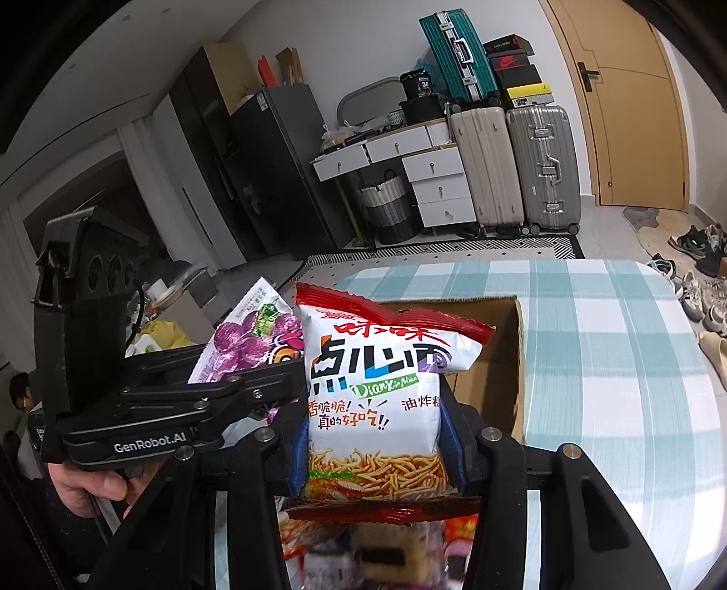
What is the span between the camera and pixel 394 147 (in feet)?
4.885

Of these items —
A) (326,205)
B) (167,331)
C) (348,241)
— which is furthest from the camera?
(348,241)

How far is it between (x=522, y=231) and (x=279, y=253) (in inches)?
89.52

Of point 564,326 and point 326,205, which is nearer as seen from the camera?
point 564,326

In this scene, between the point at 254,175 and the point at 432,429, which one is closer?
the point at 432,429

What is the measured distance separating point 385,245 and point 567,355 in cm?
181.6

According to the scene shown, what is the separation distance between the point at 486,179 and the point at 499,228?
0.321 meters

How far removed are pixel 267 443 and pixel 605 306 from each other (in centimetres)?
44.8

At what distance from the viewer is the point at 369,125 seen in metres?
1.745

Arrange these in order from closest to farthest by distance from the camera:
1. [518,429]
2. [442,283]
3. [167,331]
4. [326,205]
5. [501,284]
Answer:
[518,429] < [501,284] < [442,283] < [167,331] < [326,205]

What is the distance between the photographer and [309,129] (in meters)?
1.811

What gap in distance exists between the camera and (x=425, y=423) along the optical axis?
8.3 centimetres

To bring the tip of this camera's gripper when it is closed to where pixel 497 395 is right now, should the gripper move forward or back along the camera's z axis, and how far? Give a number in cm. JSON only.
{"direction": "forward", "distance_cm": 14.1}

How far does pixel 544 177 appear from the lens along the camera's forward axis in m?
1.187

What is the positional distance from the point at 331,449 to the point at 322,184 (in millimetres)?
2200

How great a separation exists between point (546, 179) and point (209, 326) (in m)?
1.963

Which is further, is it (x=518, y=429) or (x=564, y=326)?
(x=564, y=326)

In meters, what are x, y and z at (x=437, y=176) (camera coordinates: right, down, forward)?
(0.369, -0.817, 1.510)

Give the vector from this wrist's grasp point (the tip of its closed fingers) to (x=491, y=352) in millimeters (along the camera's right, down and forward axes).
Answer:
(129, 8, 166)

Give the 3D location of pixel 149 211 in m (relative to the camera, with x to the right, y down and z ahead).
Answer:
(-2.746, -1.224, 2.372)

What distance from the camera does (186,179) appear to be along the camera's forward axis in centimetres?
242.8

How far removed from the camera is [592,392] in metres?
0.235

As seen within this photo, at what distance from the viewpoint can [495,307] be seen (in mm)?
267

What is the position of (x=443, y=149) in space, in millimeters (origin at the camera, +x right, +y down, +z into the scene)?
(386, -945, 1380)

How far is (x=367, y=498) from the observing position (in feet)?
0.241

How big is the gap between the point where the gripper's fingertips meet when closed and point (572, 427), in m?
0.235

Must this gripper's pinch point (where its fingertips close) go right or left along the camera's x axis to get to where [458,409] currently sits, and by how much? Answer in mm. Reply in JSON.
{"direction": "right", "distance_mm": 27}
